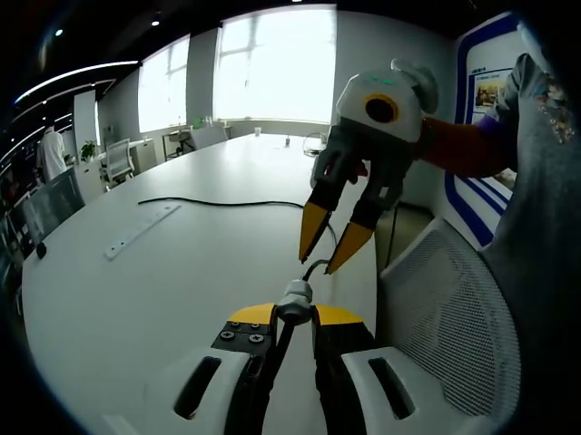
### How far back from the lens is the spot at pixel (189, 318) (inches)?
9.5

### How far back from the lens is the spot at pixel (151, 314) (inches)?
8.9

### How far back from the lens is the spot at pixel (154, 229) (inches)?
16.7

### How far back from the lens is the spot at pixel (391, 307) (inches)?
10.7

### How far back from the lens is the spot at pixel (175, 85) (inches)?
104.3

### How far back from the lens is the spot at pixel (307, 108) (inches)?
86.9

